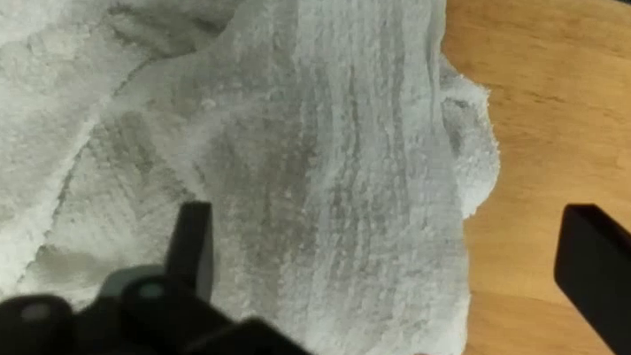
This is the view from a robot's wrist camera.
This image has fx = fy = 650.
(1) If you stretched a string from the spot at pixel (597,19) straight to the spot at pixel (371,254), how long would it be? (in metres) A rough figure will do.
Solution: around 0.17 metres
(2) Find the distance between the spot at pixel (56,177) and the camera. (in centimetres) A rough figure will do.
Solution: around 21 centimetres
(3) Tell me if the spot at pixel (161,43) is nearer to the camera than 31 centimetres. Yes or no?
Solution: yes
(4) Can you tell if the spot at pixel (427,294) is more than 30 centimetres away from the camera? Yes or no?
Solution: no
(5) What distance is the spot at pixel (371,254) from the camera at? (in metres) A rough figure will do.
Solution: around 0.20 metres
